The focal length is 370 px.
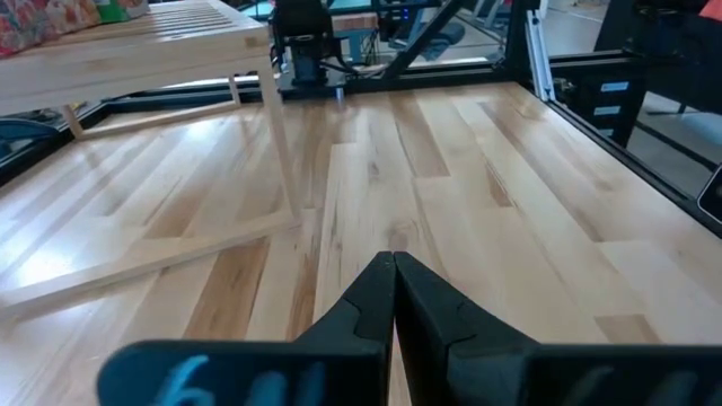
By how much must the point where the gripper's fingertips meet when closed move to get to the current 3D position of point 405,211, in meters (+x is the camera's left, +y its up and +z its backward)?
(-0.029, 0.014, -0.231)

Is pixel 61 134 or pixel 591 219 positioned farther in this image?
pixel 61 134

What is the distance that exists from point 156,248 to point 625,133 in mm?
769

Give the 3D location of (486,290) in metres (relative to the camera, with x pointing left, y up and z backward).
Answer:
(-0.086, -0.059, -0.255)

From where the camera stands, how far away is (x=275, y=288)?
272 millimetres

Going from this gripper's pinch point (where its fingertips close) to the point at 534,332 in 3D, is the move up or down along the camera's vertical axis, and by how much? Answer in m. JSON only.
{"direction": "down", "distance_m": 0.059}

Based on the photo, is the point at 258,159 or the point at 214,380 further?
the point at 258,159

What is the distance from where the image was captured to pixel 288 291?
0.27 meters

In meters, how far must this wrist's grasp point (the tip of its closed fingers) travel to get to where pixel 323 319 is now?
0.05

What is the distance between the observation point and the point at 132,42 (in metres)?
0.23

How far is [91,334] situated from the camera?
24.9 cm

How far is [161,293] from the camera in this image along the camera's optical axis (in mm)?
275

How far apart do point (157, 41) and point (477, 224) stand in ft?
0.90

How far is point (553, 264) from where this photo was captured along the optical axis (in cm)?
27.1

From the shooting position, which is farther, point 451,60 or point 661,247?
point 451,60

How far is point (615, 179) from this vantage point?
0.36m

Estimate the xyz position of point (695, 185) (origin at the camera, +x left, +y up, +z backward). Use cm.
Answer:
(-30.8, 1.9, -33.6)

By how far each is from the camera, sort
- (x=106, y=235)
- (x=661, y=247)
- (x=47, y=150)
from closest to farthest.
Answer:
(x=661, y=247) < (x=106, y=235) < (x=47, y=150)

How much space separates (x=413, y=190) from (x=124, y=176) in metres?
0.35

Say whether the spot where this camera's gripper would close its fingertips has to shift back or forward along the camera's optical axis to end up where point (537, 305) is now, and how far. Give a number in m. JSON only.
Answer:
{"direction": "forward", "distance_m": 0.132}

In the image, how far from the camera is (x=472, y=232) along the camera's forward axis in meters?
0.31

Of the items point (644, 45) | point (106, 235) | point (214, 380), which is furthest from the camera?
point (644, 45)

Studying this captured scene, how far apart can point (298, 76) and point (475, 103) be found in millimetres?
298

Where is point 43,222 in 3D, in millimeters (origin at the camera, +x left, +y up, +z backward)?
(327, -17, -369)

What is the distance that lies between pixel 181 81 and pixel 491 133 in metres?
0.36

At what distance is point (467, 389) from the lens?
53 millimetres

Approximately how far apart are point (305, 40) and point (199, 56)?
0.40 meters
